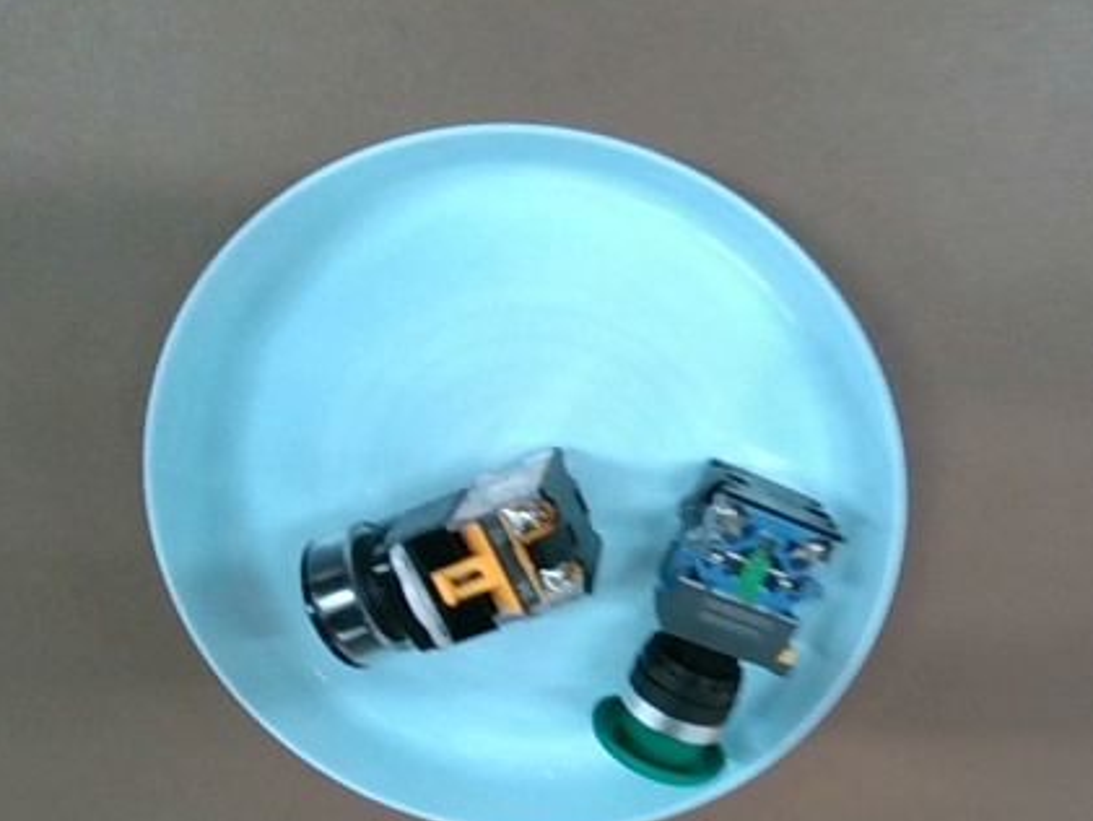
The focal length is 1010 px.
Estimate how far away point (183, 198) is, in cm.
23.5
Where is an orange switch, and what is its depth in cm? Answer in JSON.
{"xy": [445, 583], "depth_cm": 23.4}
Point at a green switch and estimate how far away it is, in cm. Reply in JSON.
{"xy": [723, 617], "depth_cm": 24.7}
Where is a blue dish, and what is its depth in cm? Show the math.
Location: (364, 292)
Endpoints: (144, 480), (907, 480)
Size in pixels = 907 - 144 = 763 px
Physical size ~ 18.4 cm
Distance from the camera = focal length * physical size / size in pixels = 1010 * 18.4 / 763 = 24.4 cm
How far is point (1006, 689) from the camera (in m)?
0.29
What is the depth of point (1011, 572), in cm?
27.9
